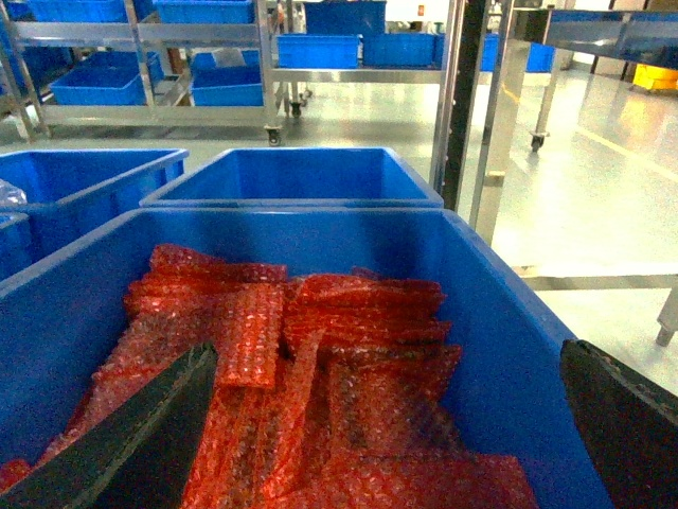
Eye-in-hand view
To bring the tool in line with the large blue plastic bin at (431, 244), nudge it right.
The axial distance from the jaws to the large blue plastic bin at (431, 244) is 33.7cm.
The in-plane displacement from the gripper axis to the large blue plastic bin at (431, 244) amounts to 7.8cm right and 14.6cm down.
